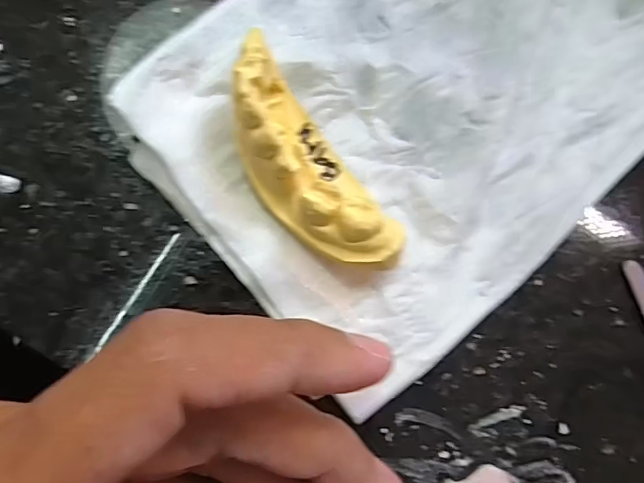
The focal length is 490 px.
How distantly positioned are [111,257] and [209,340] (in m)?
0.059

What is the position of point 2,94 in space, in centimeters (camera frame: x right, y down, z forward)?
(-8.2, -3.8, 12.1)

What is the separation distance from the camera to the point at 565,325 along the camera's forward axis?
0.144 meters

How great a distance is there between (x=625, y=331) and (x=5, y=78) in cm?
18.4

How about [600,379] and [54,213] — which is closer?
[54,213]

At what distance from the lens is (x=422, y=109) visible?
138mm

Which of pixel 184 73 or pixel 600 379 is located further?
pixel 600 379

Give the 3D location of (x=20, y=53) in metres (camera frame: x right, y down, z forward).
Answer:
(-0.079, -0.049, 0.124)

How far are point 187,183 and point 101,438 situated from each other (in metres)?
0.068

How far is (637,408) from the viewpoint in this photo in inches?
5.74

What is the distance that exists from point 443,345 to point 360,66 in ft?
0.257

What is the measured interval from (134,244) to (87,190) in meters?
0.018

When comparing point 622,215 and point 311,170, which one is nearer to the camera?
point 311,170

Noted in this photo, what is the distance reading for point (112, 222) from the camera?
0.124 meters

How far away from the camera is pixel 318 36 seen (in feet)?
0.454

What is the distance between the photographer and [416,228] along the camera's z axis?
13.5 cm

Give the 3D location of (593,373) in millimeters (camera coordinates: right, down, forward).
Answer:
(77, 38, 145)

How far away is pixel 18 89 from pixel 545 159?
0.145 meters

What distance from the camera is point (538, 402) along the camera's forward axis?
0.461 ft

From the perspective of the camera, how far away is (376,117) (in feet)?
0.451

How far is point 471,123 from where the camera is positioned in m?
0.139
